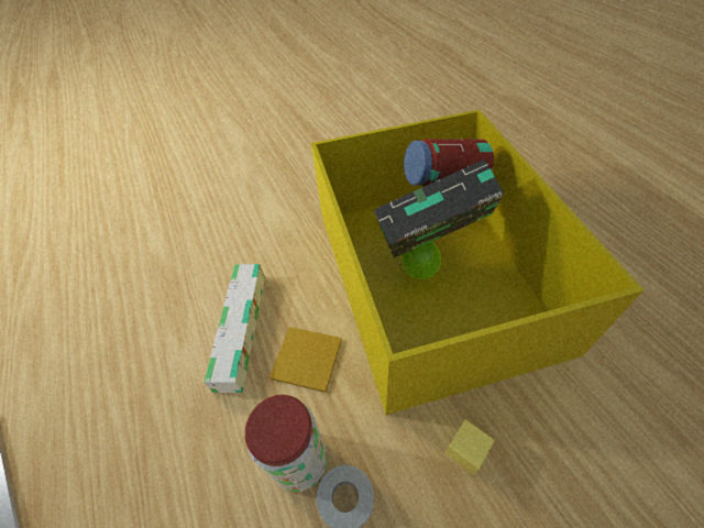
Q1. Give me the range from the camera to the spot at (584, 480). Measure in centimetres. Reply in plain English.
A1. From the lens, the spot at (584, 480) is about 47.4 cm away.

Q2. What's the camera depth reading for the box near (235, 330)? Measure in centimetres. Reply in plain English.
A2. The distance from the camera to the box near (235, 330) is 58.2 cm.

Q3. How far from the camera would you say the spot at (443, 375) is? Measure in centimetres. Reply in plain English.
A3. The estimated depth of the spot at (443, 375) from the camera is 47.5 cm.

Q4. From the camera's viewpoint, is the spot at (639, 267) closer in than the spot at (454, 419)?
A4. nope

Q5. Estimate how far the box near (235, 330) lies from the spot at (454, 419) in the physical scene. Measure in centimetres. Reply in plain English.
A5. Measured in 3D, the distance from the spot at (454, 419) to the box near (235, 330) is 33.4 cm.

